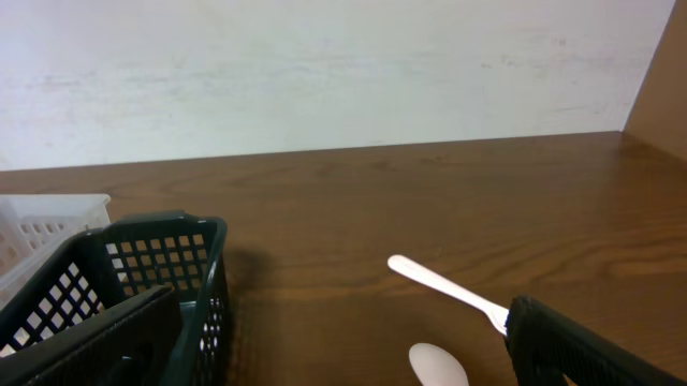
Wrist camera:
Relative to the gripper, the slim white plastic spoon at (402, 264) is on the right.
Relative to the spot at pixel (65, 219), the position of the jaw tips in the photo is lower.
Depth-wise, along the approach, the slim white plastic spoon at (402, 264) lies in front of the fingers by 22.1 centimetres.
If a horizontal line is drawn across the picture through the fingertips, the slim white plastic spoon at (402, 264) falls above it.
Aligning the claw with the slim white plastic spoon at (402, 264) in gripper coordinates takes 6.1 centimetres right and 14.4 centimetres down.
